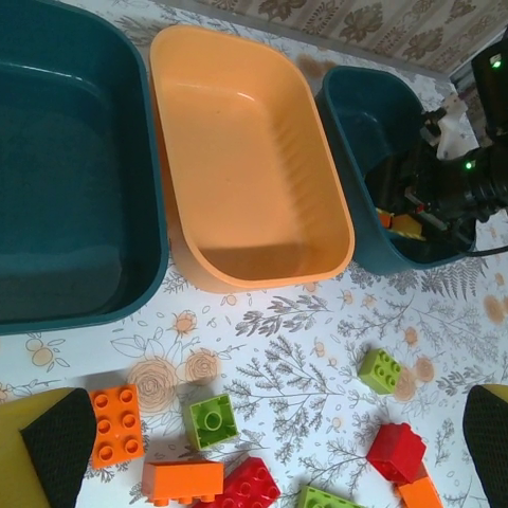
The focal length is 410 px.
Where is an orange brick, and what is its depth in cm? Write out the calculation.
Position in the image: (118, 443)
Opposite edges: (110, 389), (118, 461)
Size in pixels = sqrt((118 - 110)^2 + (461 - 389)^2) = 72 px
Actual size ≈ 4.6 cm
Depth = focal length * actual size / size in pixels = 410 * 4.6 / 72 = 26.2 cm
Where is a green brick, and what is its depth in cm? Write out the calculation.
Position in the image: (207, 418)
Opposite edges: (186, 430), (233, 414)
Size in pixels = sqrt((233 - 186)^2 + (430 - 414)^2) = 50 px
Actual size ≈ 3.6 cm
Depth = focal length * actual size / size in pixels = 410 * 3.6 / 50 = 29.5 cm
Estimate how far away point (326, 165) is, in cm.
40.1
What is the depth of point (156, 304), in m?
0.331
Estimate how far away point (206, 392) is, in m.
0.327
